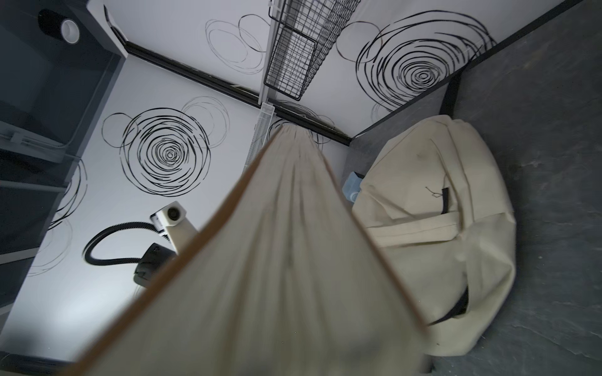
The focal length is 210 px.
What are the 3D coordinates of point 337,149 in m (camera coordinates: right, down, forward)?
(0.199, -0.163, 0.972)

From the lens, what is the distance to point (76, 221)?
0.72 meters

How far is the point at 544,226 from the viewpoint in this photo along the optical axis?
262 millimetres

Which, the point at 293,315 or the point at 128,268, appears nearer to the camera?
the point at 293,315

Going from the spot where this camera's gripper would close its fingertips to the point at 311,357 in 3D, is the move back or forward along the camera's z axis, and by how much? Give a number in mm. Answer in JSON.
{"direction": "back", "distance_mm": 33}

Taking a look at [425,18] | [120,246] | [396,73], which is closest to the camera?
[425,18]

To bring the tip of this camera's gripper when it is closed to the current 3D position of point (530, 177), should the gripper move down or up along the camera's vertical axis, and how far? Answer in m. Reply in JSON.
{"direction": "up", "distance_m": 0.063}

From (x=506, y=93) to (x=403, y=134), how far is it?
6.54 inches

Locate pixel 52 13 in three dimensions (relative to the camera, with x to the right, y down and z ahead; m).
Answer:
(-1.763, -1.181, 1.525)

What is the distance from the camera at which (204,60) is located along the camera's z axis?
30.35 inches

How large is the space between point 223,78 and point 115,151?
472mm

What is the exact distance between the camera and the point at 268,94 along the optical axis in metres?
0.87

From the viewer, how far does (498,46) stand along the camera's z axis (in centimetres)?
40.4

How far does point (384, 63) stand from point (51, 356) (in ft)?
4.30

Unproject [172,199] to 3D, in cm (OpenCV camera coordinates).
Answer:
(-46.0, 4.3, 79.4)

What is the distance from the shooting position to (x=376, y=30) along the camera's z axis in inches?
19.35

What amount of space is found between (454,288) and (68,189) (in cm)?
109.9

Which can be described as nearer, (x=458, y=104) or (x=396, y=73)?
(x=458, y=104)

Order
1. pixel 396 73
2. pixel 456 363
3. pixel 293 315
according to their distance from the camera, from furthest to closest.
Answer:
pixel 396 73
pixel 456 363
pixel 293 315

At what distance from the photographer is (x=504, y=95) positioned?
1.167ft

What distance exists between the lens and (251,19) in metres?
0.55

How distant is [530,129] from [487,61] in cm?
18.0

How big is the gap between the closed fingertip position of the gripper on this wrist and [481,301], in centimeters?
31.8

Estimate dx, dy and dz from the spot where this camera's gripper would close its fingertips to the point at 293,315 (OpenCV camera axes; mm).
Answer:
(-2, 29, 45)

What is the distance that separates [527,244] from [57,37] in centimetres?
268.6

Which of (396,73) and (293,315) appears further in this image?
(396,73)

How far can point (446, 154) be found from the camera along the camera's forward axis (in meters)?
0.38
